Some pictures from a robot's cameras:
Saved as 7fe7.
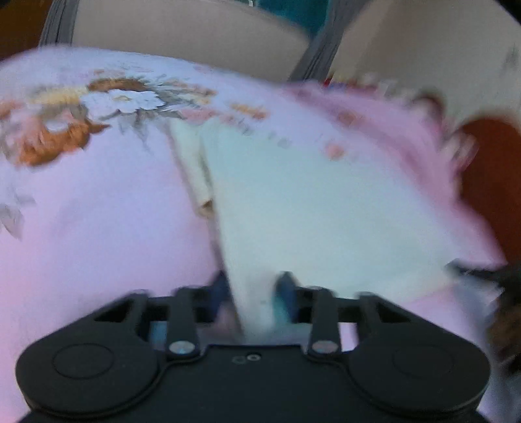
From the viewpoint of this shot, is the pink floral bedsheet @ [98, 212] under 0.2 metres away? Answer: Yes.
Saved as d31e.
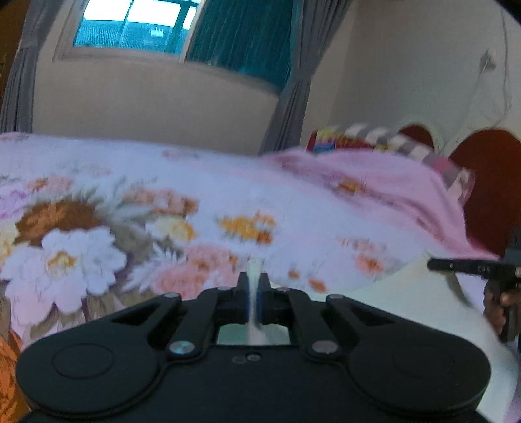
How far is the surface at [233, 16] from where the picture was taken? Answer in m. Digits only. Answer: 1.195
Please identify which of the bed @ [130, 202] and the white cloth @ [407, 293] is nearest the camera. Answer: white cloth
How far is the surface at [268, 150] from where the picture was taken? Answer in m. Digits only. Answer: 1.575
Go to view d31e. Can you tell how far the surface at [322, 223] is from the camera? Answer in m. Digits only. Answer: 0.435
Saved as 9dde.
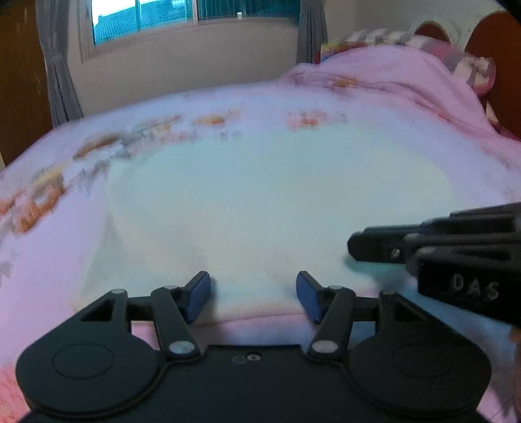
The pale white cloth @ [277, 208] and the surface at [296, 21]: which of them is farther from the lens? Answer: surface at [296, 21]
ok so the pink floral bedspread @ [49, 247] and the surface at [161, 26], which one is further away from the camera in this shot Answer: surface at [161, 26]
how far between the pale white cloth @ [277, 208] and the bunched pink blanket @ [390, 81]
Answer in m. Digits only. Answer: 0.614
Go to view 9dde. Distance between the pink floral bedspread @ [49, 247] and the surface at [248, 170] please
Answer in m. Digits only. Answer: 0.226
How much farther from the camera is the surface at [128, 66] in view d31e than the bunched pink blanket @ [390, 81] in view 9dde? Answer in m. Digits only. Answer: 0.538
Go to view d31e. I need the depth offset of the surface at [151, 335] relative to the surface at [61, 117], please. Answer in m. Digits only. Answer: -0.913
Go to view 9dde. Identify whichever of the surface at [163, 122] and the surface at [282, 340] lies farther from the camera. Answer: surface at [163, 122]
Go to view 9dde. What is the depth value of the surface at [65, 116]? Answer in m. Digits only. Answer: 1.155
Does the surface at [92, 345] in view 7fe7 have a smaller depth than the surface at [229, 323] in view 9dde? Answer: Yes.
